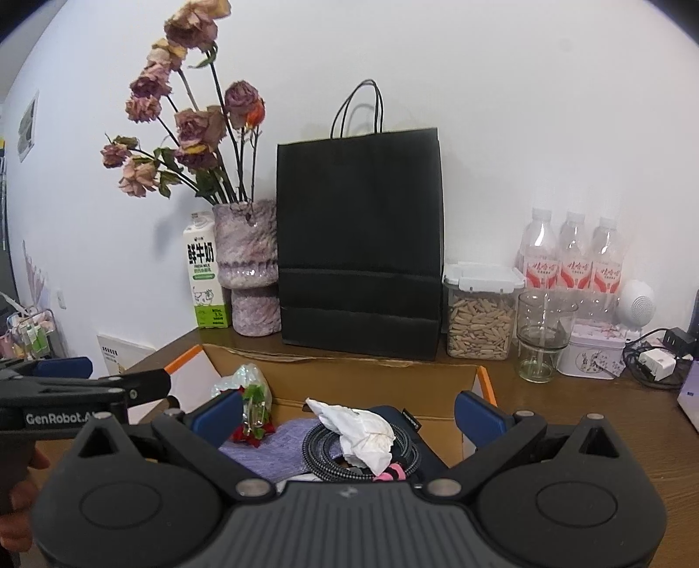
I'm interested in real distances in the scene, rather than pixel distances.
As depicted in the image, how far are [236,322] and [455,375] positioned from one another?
1.396 feet

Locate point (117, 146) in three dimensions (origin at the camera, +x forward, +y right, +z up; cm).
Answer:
(44.3, -45.1, 32.9)

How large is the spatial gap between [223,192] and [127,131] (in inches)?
22.37

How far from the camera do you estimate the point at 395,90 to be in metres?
0.454

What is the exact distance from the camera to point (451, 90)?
0.425 meters

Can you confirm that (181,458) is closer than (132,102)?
Yes

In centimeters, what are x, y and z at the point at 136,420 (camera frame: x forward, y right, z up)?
(25.4, -20.8, -10.1)

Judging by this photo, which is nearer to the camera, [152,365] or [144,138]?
[152,365]

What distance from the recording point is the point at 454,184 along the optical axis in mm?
485

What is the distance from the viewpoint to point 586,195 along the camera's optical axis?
40.8 centimetres

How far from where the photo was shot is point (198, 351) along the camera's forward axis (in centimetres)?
37.1

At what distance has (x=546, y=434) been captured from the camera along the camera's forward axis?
77 mm

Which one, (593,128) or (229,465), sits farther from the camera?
(593,128)

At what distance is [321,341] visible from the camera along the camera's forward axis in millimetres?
525

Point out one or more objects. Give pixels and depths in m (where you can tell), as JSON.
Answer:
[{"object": "white tin", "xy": [594, 352], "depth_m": 0.366}, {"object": "seed jar", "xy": [479, 313], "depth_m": 0.435}, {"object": "crumpled white tissue", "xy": [361, 431], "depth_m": 0.221}, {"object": "pink tie", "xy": [393, 473]}, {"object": "coiled braided cable", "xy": [332, 455]}, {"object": "empty glass", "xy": [542, 337]}]

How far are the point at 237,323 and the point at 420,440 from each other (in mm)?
433

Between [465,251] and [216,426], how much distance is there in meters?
0.505

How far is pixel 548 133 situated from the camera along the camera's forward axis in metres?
0.396
